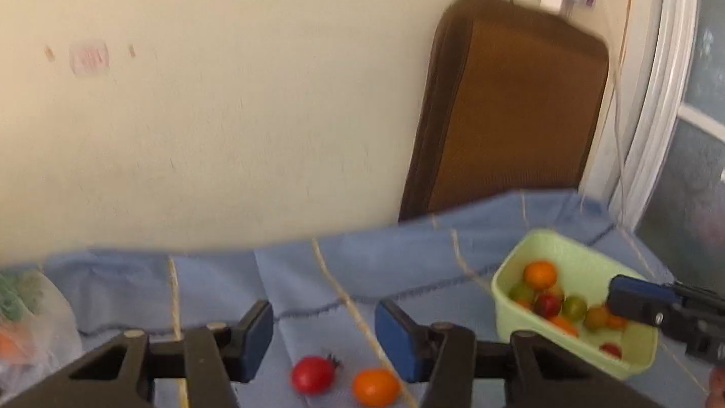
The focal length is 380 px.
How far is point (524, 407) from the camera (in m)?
0.058
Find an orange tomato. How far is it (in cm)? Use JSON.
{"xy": [375, 388], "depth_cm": 23.9}
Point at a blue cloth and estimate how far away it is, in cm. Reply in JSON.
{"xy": [411, 264], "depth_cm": 40.4}
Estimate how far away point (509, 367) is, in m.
0.083
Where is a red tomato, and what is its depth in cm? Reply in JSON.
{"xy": [313, 374], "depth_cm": 24.9}
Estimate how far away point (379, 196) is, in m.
0.451
